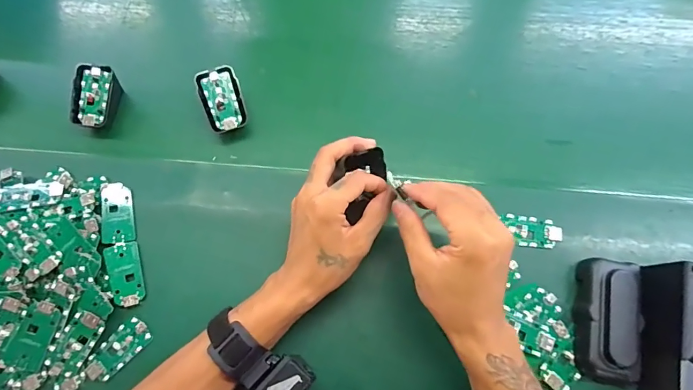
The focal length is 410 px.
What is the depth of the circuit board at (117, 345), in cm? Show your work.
Edge pixels: (88, 379), (145, 323)
Physical size ≈ 7.7 cm
Size in pixels = √((145 − 88)² + (379 − 323)²) = 80 px
Distance = focal length × physical size ÷ size in pixels = 410 × 7.7 ÷ 80 = 39.5 cm
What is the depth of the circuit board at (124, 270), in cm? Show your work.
Edge pixels: (119, 243), (130, 306)
Physical size ≈ 6.5 cm
Size in pixels = √((130 − 119)² + (306 − 243)²) = 64 px
Distance = focal length × physical size ÷ size in pixels = 410 × 6.5 ÷ 64 = 41.6 cm
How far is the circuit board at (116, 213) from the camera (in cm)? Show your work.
Edge pixels: (116, 182), (119, 243)
Physical size ≈ 6.3 cm
Size in pixels = √((119 − 116)² + (243 − 182)²) = 61 px
Distance = focal length × physical size ÷ size in pixels = 410 × 6.3 ÷ 61 = 42.3 cm
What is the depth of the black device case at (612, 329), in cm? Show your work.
Edge pixels: (605, 259), (605, 383)
Physical size ≈ 11.2 cm
Size in pixels = 383 − 259 = 124 px
Distance = focal length × physical size ÷ size in pixels = 410 × 11.2 ÷ 124 = 37.0 cm
